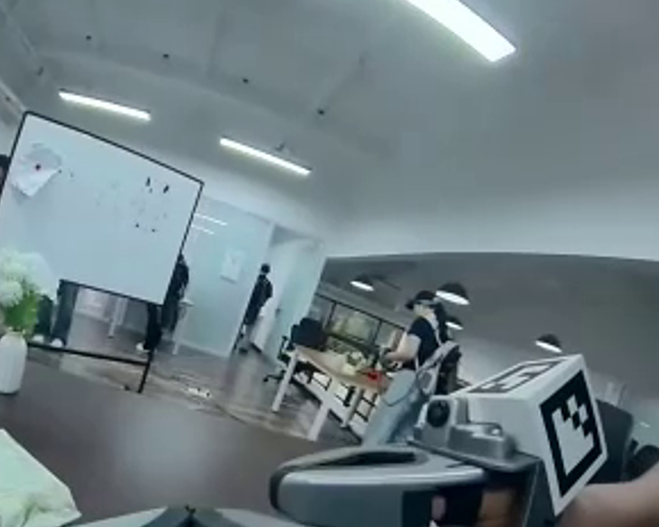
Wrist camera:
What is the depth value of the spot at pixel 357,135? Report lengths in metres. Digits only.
5.16
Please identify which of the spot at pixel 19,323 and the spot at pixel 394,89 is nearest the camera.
spot at pixel 19,323
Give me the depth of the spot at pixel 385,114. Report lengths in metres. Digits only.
4.58
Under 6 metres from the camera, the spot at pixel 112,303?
Yep
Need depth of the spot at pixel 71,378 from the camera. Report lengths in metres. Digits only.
0.61
